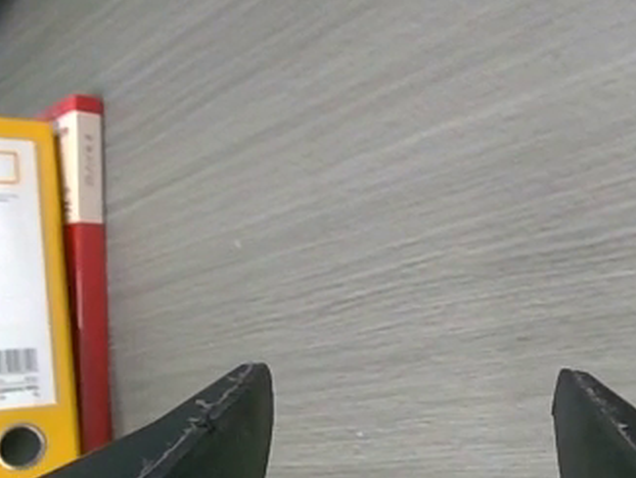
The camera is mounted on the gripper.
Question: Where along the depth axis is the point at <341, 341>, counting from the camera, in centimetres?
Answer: 40.4 cm.

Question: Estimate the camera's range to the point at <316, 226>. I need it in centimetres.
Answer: It's 42.2 cm away.

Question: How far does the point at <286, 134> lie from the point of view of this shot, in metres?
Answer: 0.444 m from the camera.

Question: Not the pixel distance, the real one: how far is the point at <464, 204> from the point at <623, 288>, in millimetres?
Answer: It comes to 87 mm.

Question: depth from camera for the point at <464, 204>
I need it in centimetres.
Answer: Depth: 35.1 cm.

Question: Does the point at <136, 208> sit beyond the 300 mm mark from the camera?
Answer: yes

